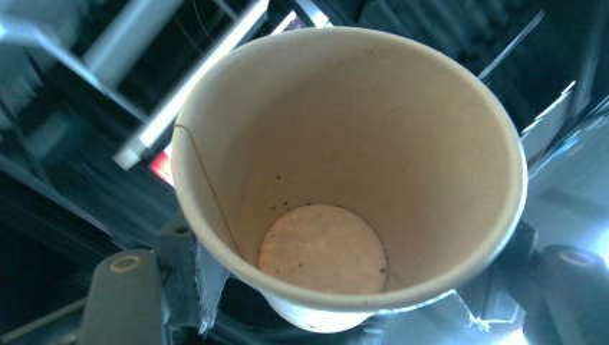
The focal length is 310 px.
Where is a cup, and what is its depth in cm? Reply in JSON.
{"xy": [345, 178], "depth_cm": 13.6}
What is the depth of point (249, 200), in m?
0.112
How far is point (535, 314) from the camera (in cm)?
6.5
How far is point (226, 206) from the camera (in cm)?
9.0
